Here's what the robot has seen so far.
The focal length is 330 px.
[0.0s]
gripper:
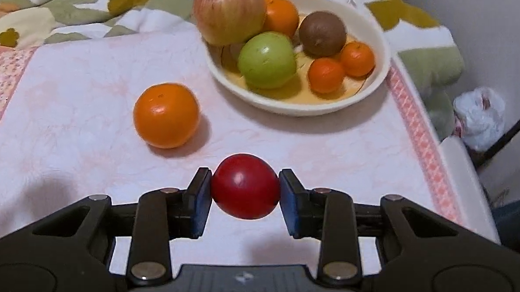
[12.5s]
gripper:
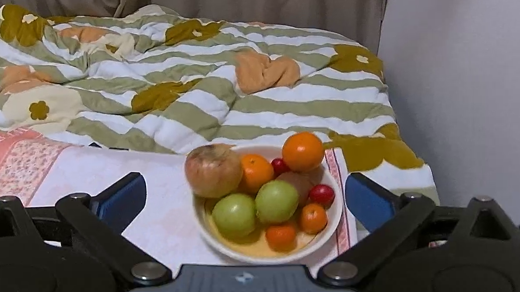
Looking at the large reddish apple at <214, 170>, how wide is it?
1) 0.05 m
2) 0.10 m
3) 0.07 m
3
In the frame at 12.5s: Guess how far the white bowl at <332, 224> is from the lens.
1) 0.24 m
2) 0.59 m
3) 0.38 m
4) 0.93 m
3
